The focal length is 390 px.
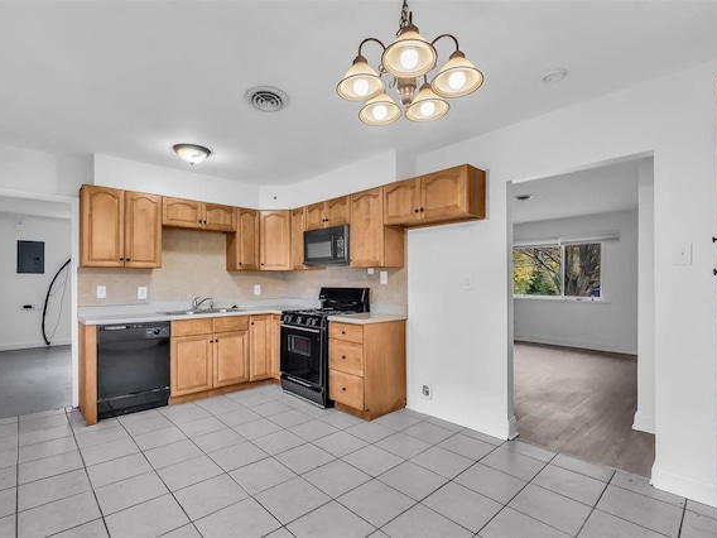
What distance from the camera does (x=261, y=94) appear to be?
2.48 metres

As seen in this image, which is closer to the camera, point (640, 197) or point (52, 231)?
point (640, 197)

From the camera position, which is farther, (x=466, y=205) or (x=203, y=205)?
(x=203, y=205)

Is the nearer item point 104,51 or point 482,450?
point 104,51

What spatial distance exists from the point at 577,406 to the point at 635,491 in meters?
1.61

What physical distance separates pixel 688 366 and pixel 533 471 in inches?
42.9

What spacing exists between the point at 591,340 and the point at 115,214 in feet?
24.5

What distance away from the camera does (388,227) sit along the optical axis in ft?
11.8

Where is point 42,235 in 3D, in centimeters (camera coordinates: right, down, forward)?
(-543, -57, 649)

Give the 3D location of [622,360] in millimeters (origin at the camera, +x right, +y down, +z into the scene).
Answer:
(4008, 1390, 5982)

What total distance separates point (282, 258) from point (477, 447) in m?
2.93

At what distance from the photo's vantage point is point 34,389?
13.4 ft

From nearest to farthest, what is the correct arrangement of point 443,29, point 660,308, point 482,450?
point 443,29 → point 660,308 → point 482,450

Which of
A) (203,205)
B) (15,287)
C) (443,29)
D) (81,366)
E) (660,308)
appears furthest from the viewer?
(15,287)

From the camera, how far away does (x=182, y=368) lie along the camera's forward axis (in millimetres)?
3745

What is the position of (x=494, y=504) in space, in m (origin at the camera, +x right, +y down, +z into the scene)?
(0.74, 1.28, 2.13)

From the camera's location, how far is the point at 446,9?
5.68 ft

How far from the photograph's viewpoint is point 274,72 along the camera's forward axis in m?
2.23

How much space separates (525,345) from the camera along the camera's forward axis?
737 cm

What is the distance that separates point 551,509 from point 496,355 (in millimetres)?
1160

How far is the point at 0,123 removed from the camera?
2.85 meters

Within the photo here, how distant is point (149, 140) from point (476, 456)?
3572 mm

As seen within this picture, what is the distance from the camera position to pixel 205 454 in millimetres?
2681
